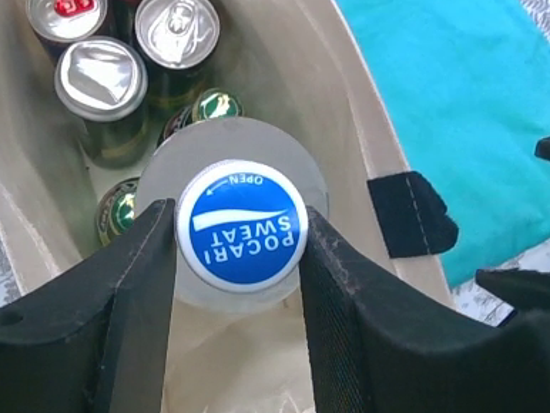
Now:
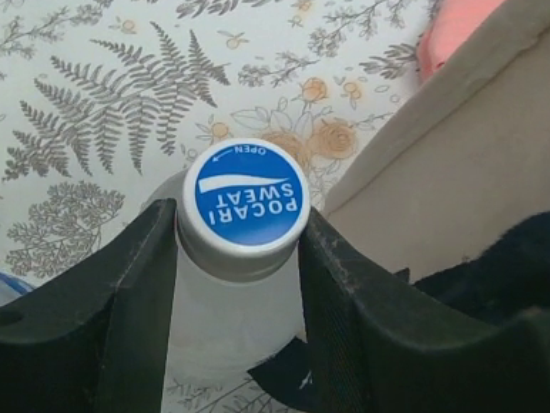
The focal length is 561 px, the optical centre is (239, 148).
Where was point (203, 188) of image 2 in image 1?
moved
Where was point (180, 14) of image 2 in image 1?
out of view
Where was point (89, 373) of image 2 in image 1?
on the gripper
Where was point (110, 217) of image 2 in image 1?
out of view
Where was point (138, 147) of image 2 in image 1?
out of view
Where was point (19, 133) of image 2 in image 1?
out of view
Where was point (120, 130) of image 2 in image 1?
out of view
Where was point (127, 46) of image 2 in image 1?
out of view
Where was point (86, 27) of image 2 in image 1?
out of view
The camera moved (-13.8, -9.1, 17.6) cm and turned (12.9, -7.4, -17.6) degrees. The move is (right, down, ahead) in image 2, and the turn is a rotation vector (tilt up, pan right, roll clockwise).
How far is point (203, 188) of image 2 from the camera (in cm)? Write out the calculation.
Same point in image 1: it moved, so can't triangulate
Depth ≈ 12.6 cm
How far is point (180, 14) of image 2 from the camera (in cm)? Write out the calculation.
Same point in image 1: out of view, so can't triangulate
Depth ≈ 39.7 cm
